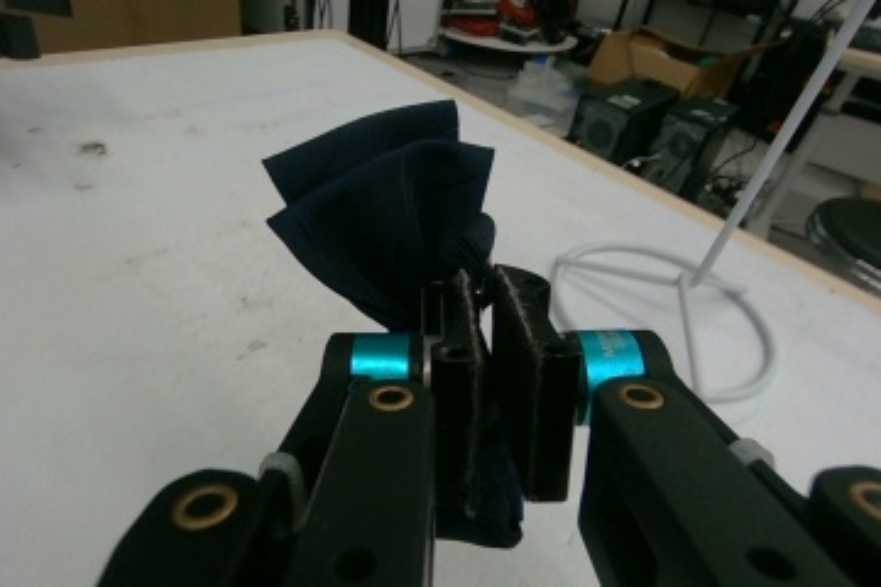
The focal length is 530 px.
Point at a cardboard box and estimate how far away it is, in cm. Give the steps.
Position in the image: (639, 55)
Endpoints: (594, 54), (735, 71)
Span in pixels = √((735 - 594)² + (71 - 54)²) = 142 px
Real span ≈ 61.5 cm
Depth = focal length × real span / span in pixels = 530 × 61.5 / 142 = 229.5 cm
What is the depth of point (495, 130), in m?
0.503
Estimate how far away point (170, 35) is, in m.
1.749
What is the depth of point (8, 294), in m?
0.265
